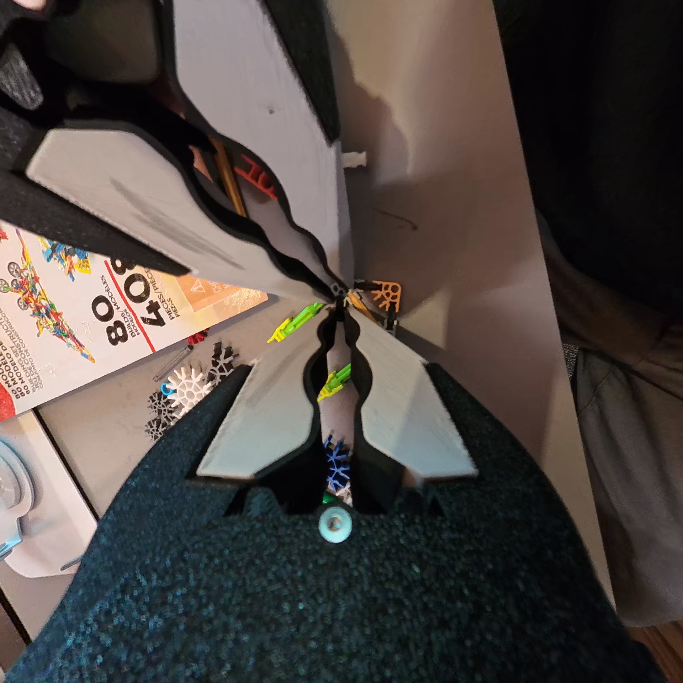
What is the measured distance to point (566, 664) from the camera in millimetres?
37

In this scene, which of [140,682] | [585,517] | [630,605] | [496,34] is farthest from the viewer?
[630,605]

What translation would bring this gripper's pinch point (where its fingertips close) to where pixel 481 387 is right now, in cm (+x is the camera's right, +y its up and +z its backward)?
(7.1, -3.9, 0.7)

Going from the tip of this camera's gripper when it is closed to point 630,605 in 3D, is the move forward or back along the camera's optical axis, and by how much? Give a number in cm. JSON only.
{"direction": "forward", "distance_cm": 12.4}

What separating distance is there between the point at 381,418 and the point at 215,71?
90 millimetres

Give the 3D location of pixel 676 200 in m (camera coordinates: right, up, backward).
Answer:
(0.134, 0.056, -0.114)

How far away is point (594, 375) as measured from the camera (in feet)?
0.943

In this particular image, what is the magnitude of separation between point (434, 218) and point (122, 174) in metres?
0.116

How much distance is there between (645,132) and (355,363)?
5.76 inches

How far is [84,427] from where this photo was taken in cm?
22.6

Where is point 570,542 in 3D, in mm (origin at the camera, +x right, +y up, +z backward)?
(42, -37, -52)

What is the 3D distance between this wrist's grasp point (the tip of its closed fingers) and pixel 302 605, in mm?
122

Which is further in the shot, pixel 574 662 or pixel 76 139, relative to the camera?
pixel 76 139

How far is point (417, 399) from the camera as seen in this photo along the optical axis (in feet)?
0.270

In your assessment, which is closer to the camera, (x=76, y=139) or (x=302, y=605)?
(x=302, y=605)

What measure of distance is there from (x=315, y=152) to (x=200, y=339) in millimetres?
135

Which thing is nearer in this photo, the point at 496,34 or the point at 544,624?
the point at 544,624

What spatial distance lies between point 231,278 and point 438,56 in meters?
0.125

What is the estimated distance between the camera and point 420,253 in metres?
0.138

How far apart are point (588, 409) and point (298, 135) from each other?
14.07 inches

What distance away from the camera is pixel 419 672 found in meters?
0.037

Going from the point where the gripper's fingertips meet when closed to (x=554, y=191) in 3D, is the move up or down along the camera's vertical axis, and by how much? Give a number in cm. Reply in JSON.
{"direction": "up", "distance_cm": 6.8}

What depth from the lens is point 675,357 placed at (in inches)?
8.26

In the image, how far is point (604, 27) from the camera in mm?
115

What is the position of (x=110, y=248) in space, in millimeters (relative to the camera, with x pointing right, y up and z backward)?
(-66, 27, -81)

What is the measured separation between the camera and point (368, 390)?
0.098 m

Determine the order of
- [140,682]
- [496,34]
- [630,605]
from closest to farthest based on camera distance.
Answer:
[140,682]
[496,34]
[630,605]
